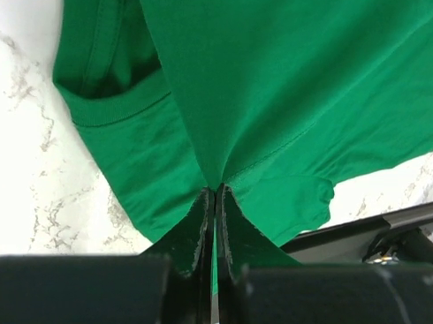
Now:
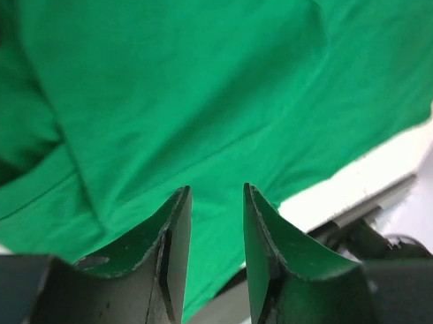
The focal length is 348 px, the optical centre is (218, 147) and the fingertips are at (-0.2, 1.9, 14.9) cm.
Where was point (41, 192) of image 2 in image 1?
[128, 115]
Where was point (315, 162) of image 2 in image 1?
[378, 146]
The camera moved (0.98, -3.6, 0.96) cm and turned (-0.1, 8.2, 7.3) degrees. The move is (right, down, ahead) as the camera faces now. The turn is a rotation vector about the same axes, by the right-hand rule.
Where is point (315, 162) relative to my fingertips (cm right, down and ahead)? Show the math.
Match in image 1: (378, 146)
Lens distortion: small
Corrected for the turn = (378, 146) rotated by (0.1, -8.2, -7.3) degrees = (320, 129)
Shift in y = 129 - 162 = -33 px
Pixels from centre = 129 - 147 = -18 px
Depth = (focal length * move down - pixels from centre * move ahead) / shift = (348 * (-3.6) - (-18) * 0.96) / (-33) = (-1252.8 - (-17.28)) / (-33) = -1235.52 / (-33) = 37.4 cm
Right of the camera = (x - centre x) * depth / focal length = (315 - 218) * 37.4 / 348 = 10.4 cm
Down from the camera = (y - centre y) * depth / focal length = (162 - 147) * 37.4 / 348 = 1.6 cm
From the fingertips = (right, down, depth) - fingertips = (10.4, 1.6, 37.4) - (-0.2, 1.9, 14.9) = (10.6, -0.3, 22.5) cm
Between the fingers? no
